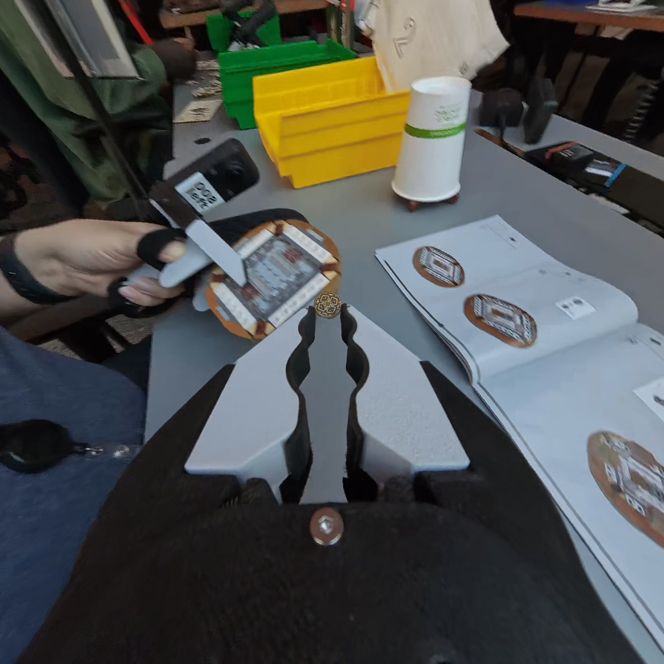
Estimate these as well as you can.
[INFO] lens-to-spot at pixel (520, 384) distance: 0.23 m
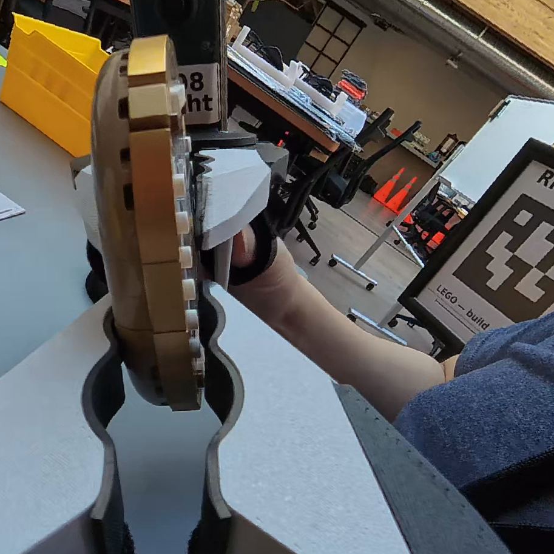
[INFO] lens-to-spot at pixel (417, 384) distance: 0.38 m
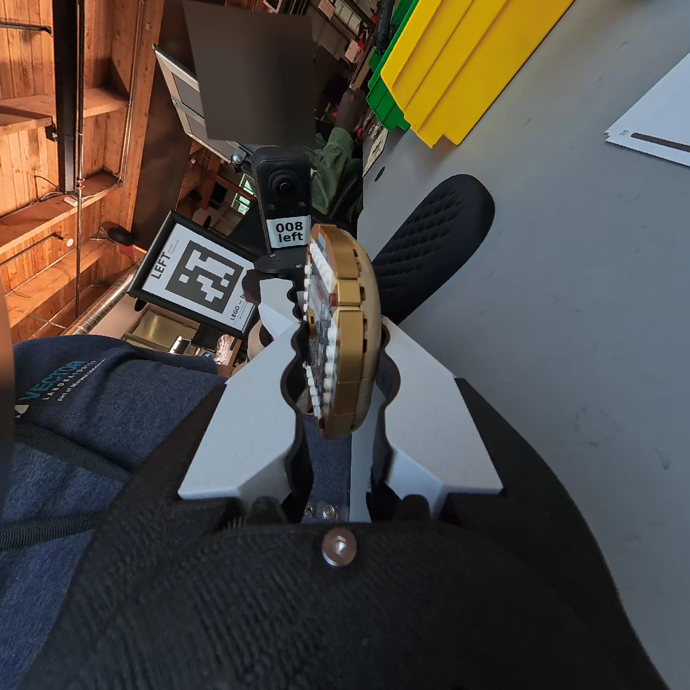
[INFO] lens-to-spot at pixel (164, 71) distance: 0.52 m
